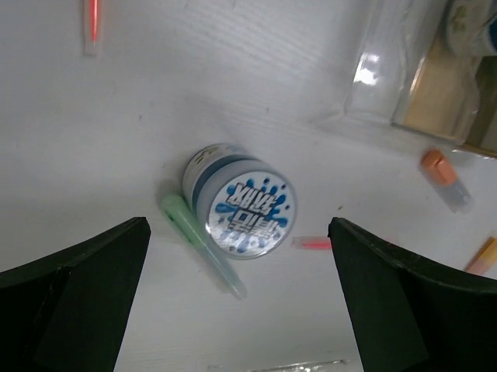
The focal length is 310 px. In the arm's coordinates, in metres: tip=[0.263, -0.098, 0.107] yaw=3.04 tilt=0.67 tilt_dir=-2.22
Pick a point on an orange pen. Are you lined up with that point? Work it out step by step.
Orange pen: at (90, 21)
Where the gripper would land if lowered straight down: (219, 201)
Offset right in the picture: about -0.057 m
Offset up in the picture: about 0.103 m
Picture right, in the arm's axes = (cos(yaw), sin(yaw)) = (cos(3.04), sin(3.04)) = (-0.995, 0.101)
Picture up, in the arm's axes = (-sin(yaw), cos(yaw)) = (-0.101, -0.995)
Move = offset right * picture right + offset up * picture up = -0.057 * (-0.995, 0.101) + 0.103 * (-0.101, -0.995) = (0.046, -0.108) m
Goal = tip + move = (0.263, -0.098) + (0.046, -0.108) = (0.309, -0.206) m
Distance to move = sqrt(0.046^2 + (-0.108)^2) = 0.117 m
Lined up (within 0.02 m)? 0.117 >= 0.02, so no
